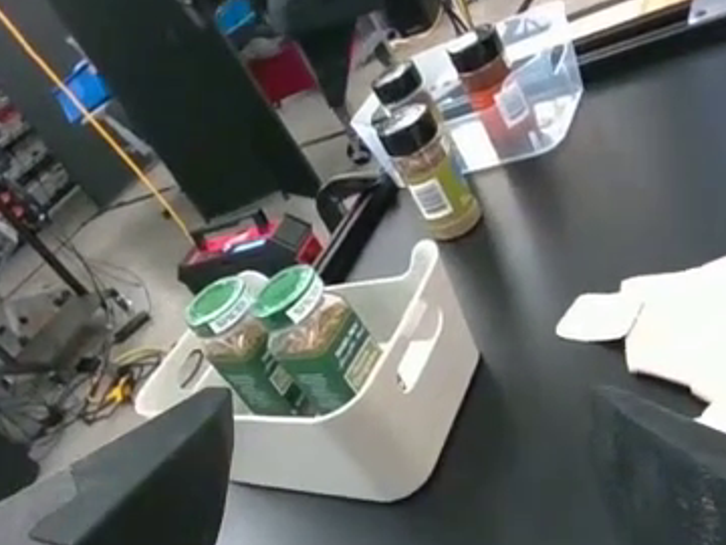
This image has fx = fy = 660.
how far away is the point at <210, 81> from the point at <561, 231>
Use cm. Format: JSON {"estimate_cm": 264.5}
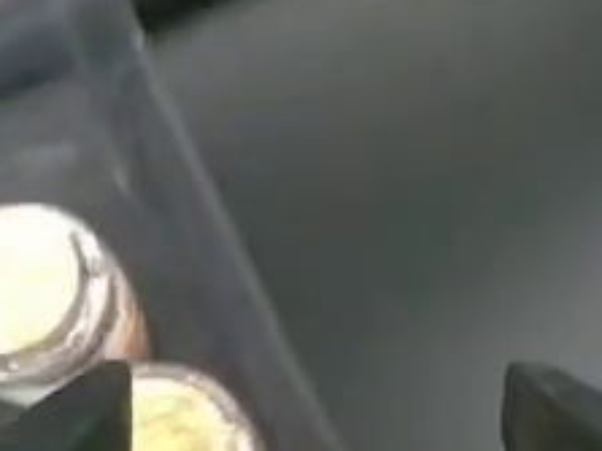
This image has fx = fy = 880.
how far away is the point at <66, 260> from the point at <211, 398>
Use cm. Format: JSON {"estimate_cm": 3.9}
